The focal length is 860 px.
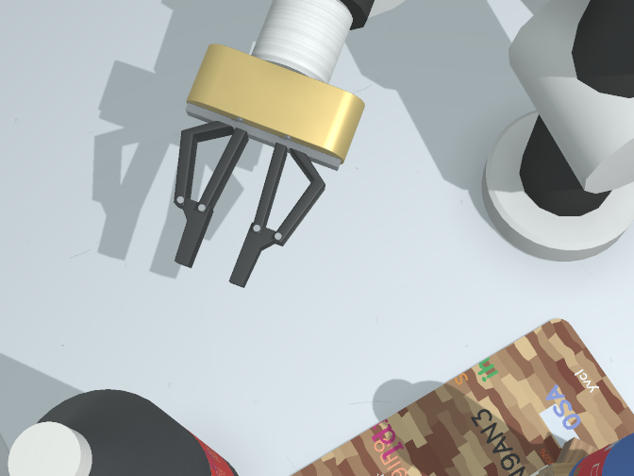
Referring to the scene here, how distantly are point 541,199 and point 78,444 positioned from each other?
43.4 centimetres

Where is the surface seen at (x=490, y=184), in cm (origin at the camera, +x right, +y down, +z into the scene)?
(14.1, -4.4, 69.5)

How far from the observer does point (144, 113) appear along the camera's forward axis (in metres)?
0.773

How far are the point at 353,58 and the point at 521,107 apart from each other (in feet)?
0.520

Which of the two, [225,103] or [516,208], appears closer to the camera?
[225,103]

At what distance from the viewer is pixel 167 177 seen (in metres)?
0.749

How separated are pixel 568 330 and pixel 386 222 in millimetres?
173

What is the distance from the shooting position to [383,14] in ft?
2.620

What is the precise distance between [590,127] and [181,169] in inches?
10.38

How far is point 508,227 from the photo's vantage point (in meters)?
0.687

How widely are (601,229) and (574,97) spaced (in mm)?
176

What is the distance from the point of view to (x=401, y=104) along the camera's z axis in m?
0.764

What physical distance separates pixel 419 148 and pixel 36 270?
34.2 centimetres

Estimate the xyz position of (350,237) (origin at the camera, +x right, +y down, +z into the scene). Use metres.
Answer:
(0.028, 0.000, 0.720)

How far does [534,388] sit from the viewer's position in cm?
66.5

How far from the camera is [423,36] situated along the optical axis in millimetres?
788

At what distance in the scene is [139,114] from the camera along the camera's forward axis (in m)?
0.773

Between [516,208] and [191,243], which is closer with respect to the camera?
[191,243]

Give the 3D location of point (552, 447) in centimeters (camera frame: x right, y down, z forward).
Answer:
(18.0, 16.0, 64.8)

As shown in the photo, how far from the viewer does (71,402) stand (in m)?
0.432
